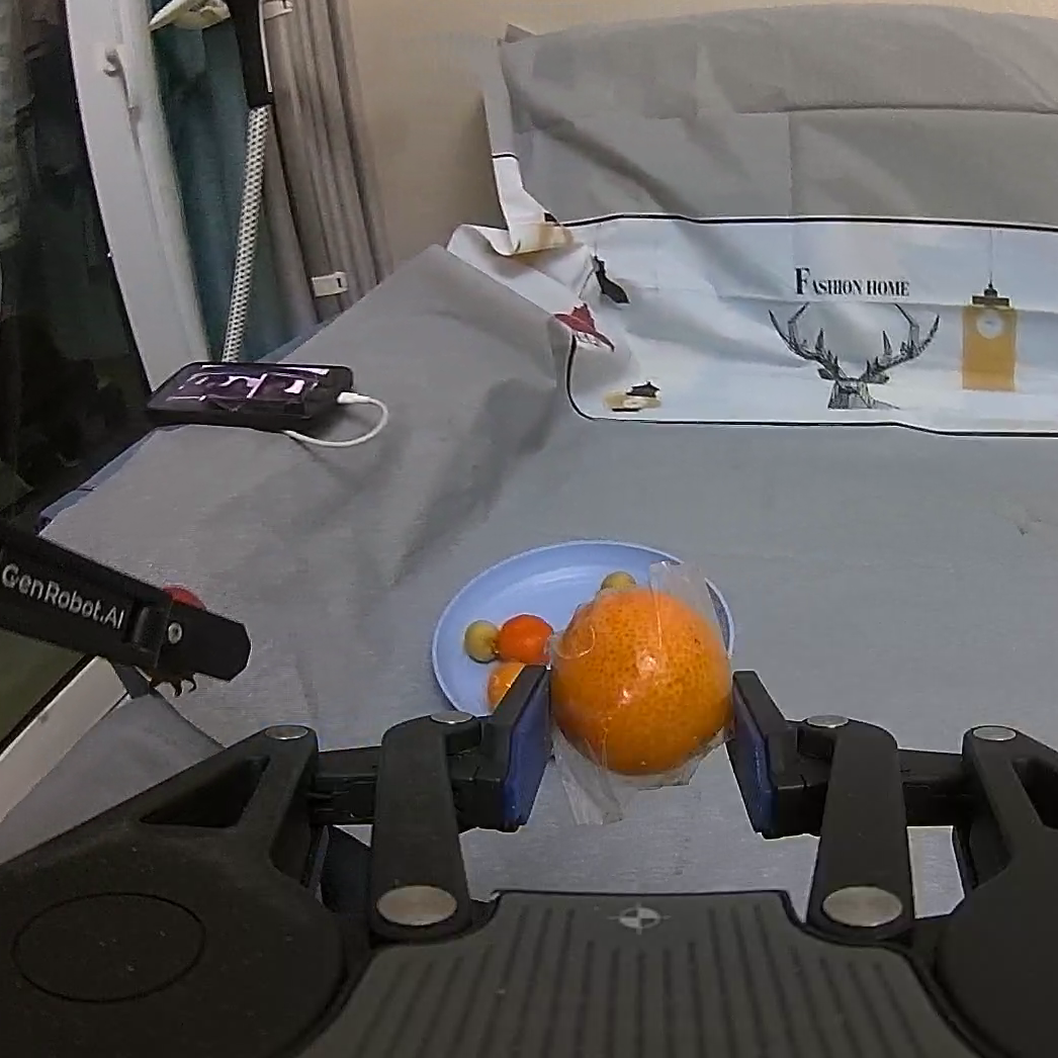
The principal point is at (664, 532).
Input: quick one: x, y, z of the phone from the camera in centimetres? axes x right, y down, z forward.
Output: [-26.4, -7.9, 49.2]
